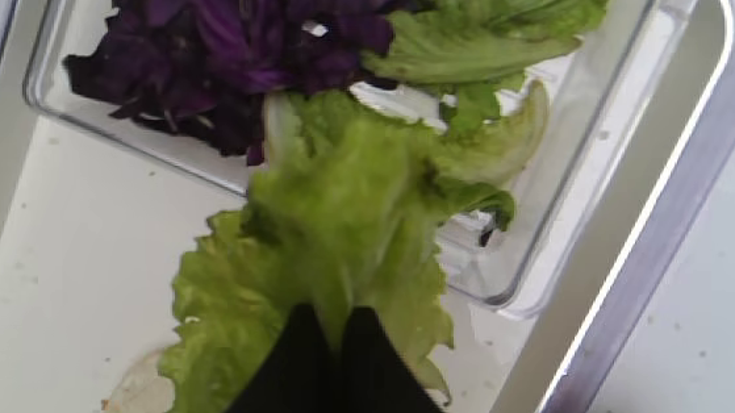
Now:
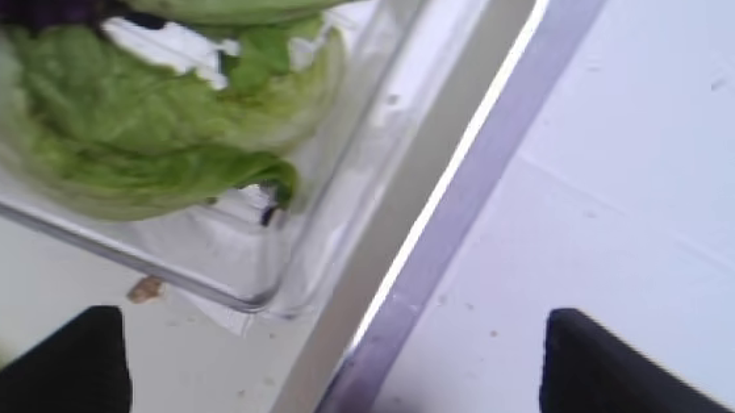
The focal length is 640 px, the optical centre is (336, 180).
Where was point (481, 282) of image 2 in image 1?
[688, 301]
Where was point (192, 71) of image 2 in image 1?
[420, 120]
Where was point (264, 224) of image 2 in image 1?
[483, 244]
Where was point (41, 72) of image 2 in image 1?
[313, 125]
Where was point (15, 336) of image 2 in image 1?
hidden
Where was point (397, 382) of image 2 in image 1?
[609, 396]
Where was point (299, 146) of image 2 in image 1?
[511, 178]
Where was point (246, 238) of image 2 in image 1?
[467, 256]
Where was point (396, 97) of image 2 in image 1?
[606, 133]
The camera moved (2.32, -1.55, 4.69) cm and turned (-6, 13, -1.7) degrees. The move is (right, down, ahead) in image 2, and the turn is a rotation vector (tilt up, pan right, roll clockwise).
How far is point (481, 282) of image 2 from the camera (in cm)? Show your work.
In image 1: (688, 301)
Lens distortion: small
Without the rotation = (688, 301) rotated by (6, -13, 1.7) degrees = (511, 232)
Parallax in y = 232 − 282 = -50 px
Pixels from centre = 232 − 180 = 52 px
Depth = (focal length × move down − pixels from centre × move ahead) / parallax = (640 × (-1.55) − 52 × 4.69) / (-50) = (-992 − 243.88) / (-50) = -1235.88 / (-50) = 24.7 cm
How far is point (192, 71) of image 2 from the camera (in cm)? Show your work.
In image 1: (420, 120)
Lens distortion: small
Without the rotation = (420, 120) rotated by (6, -13, 1.7) degrees = (277, 52)
Parallax in x = 277 − 192 = 85 px
Pixels from centre = 277 − 336 = -59 px
Depth = (focal length × move right − pixels from centre × move ahead) / parallax = (640 × 2.32 − (-59) × 4.69) / 85 = (1484.8 − (-276.71)) / 85 = 1761.51 / 85 = 20.7 cm
